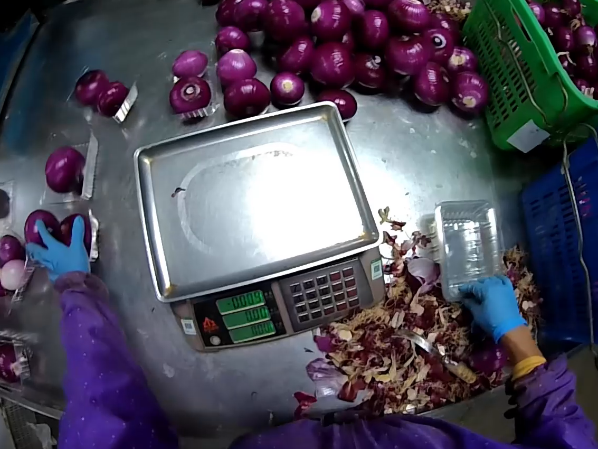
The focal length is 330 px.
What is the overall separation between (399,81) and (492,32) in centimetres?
26.0

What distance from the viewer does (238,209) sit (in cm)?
46.8

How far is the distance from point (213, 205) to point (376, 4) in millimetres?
522

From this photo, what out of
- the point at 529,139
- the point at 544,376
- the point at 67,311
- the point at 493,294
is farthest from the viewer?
the point at 529,139

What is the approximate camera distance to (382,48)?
0.57m

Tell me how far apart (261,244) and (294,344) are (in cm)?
20.4

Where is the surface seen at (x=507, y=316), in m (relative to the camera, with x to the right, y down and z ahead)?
(0.313, 0.153, 0.411)

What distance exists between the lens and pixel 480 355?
0.51 metres

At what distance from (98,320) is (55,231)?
7.94 inches

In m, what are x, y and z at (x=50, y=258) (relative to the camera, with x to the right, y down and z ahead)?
(-0.429, 0.075, 0.441)

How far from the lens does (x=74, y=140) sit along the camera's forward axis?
1.957 ft

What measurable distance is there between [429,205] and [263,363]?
0.43 meters

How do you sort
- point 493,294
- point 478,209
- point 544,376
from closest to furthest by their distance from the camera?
1. point 544,376
2. point 493,294
3. point 478,209

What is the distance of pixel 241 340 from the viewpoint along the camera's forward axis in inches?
20.09

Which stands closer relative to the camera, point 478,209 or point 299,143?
point 299,143

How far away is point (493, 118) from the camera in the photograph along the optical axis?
0.62 metres

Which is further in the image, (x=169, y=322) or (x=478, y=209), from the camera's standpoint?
(x=478, y=209)

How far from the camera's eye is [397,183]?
0.61 m

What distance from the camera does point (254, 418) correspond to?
0.51 m

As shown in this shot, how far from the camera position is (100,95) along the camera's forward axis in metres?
0.54

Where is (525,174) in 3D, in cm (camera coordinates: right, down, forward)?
(54.8, -10.6, 64.4)

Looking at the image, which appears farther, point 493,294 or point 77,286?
point 493,294

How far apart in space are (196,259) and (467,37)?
805mm
